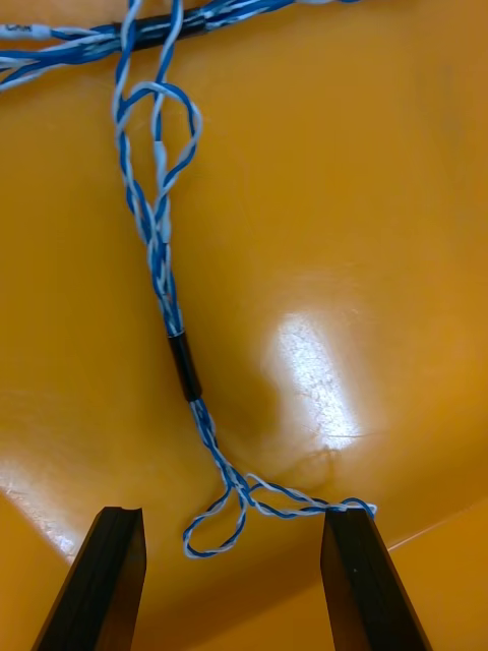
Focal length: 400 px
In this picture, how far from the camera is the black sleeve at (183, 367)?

109 mm

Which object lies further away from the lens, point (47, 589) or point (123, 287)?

Point (47, 589)

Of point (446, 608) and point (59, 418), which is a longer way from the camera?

Point (446, 608)

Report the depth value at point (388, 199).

109 mm

